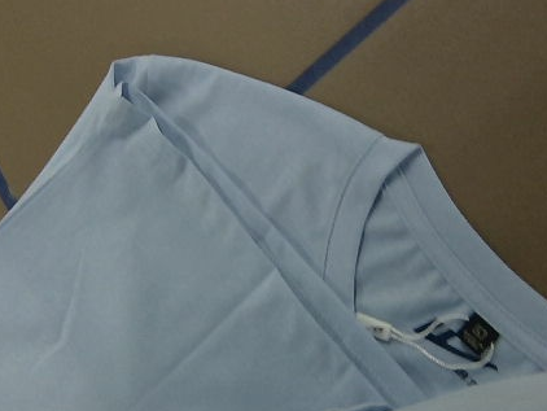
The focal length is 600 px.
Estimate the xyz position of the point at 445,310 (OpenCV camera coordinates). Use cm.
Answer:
(8.2, 5.0, 29.1)

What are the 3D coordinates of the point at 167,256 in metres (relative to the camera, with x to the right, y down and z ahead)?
(-0.062, 0.029, 0.346)

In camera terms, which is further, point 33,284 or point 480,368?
point 33,284

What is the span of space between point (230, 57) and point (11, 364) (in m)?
0.24

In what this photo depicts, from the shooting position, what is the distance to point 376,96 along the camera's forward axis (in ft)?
1.04

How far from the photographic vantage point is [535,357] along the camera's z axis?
0.28 meters

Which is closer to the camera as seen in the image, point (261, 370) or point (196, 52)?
point (261, 370)

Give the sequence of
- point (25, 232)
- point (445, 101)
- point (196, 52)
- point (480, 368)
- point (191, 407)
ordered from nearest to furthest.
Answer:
1. point (480, 368)
2. point (445, 101)
3. point (191, 407)
4. point (196, 52)
5. point (25, 232)

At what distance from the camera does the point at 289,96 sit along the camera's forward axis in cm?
33.4

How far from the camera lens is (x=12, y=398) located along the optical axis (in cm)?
37.0

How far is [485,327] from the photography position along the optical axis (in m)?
0.28

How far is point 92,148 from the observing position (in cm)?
37.5

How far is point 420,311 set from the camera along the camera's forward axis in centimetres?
29.4

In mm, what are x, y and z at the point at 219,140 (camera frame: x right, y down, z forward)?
(-31, -37, 345)

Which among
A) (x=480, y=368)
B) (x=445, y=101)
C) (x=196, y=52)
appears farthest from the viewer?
(x=196, y=52)

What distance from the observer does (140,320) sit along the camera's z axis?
0.35 metres

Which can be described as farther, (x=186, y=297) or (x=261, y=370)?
(x=186, y=297)

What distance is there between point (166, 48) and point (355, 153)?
139 mm

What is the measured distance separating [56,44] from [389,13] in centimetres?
22.2

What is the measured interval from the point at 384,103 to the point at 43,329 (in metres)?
0.25

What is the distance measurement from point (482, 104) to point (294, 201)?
0.346 ft

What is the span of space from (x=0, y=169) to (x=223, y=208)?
171 millimetres

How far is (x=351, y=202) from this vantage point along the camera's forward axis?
0.31 metres
